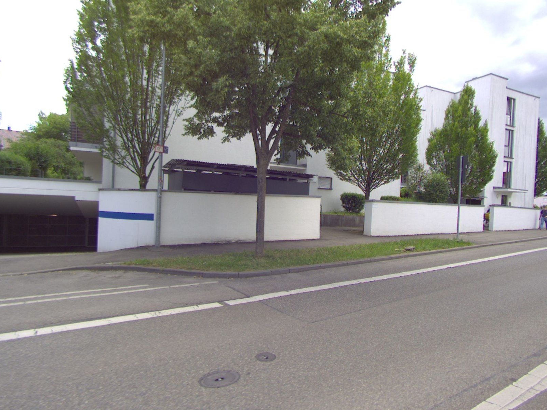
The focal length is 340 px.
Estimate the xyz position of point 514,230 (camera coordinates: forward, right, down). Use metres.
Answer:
(21.82, 15.22, 1.56)

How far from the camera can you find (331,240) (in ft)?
42.3

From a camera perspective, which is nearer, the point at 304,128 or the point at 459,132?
the point at 304,128

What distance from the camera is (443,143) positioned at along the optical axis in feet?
84.3

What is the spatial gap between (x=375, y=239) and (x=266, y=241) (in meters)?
4.51

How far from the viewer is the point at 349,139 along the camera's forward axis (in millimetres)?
11443

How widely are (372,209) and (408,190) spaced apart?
48.8ft

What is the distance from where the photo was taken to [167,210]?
10.2 m

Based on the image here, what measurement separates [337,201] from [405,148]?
7.05 m

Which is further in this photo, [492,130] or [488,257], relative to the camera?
[492,130]

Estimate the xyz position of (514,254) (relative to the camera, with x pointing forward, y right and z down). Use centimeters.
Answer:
(1136, 792, 158)

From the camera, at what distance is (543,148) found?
34929mm

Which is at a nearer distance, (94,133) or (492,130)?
(94,133)

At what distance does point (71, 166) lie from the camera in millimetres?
34683

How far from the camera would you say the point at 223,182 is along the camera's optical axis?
38.3ft

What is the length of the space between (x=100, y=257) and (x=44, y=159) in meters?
16.0

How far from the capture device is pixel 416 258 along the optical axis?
32.9 feet

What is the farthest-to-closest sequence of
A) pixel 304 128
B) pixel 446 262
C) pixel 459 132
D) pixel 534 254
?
pixel 459 132 > pixel 534 254 > pixel 446 262 > pixel 304 128

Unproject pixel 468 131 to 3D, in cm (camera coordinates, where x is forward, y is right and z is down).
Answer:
(2416, 1364, -499)

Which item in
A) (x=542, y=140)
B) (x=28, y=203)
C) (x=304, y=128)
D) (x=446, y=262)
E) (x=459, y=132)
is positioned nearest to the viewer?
(x=304, y=128)

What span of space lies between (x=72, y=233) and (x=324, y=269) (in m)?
22.4

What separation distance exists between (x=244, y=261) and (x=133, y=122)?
22.0ft

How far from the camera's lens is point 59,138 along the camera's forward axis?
1626 inches
